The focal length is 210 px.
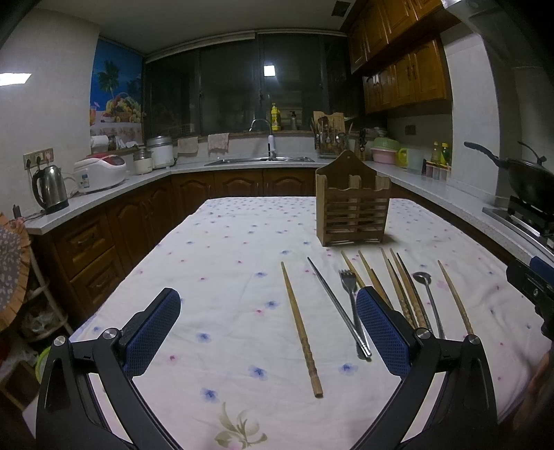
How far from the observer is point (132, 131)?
1767 millimetres

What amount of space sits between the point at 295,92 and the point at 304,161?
936 millimetres

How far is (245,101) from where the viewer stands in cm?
188.0

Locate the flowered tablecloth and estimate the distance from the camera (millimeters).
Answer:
(221, 262), 365 millimeters

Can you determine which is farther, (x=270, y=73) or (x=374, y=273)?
(x=270, y=73)

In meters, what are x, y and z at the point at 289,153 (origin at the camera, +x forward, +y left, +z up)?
(1.863, -0.210, 0.671)

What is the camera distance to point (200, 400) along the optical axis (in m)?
0.14

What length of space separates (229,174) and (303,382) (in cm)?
142.8

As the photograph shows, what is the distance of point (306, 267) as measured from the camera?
0.34m

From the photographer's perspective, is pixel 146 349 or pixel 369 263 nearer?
pixel 146 349

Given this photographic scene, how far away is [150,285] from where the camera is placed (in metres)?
0.30

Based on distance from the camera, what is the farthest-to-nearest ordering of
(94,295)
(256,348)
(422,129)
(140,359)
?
(422,129), (94,295), (256,348), (140,359)

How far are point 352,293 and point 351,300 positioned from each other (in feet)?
0.06

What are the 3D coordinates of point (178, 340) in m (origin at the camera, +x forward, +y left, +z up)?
(0.204, 0.100, -0.129)

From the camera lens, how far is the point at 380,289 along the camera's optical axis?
270 mm

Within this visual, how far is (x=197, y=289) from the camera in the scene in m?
0.29

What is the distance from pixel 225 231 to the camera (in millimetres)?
495

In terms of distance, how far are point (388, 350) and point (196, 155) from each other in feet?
7.04
